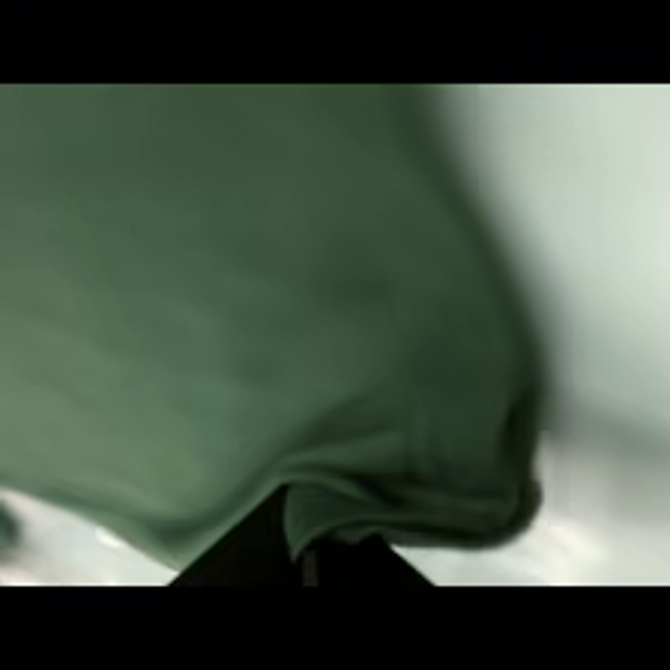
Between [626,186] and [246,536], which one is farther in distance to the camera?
[246,536]

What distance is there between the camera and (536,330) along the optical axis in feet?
0.460

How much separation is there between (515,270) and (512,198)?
0.59 inches

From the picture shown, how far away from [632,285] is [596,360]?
0.019 m

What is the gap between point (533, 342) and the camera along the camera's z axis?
0.467 feet

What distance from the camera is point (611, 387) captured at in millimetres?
136

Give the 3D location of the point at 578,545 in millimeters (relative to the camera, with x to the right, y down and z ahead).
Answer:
(69, 42, 165)

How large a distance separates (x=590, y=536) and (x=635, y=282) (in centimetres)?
6.8

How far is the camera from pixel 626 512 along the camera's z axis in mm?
150

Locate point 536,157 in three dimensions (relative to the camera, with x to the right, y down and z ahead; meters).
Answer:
(0.043, -0.038, 0.120)

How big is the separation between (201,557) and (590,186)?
0.335ft

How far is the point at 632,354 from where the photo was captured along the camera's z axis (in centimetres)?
13.0

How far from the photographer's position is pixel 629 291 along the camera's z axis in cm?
12.3

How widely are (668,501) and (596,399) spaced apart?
0.026 m

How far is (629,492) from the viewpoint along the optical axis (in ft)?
0.482

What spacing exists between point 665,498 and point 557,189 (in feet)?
0.225

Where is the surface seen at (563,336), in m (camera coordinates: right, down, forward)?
(0.054, -0.007, 0.137)

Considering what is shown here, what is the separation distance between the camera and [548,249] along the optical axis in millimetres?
129

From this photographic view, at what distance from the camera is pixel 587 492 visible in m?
0.155
